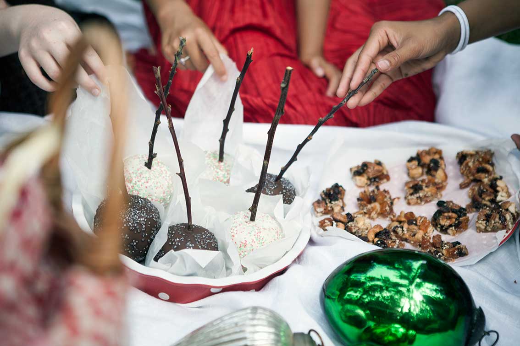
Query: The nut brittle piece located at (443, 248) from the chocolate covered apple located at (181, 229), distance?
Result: 31.2 cm
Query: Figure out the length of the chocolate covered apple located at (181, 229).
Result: 18.0 cm
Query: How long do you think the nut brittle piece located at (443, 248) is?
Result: 5.6 cm
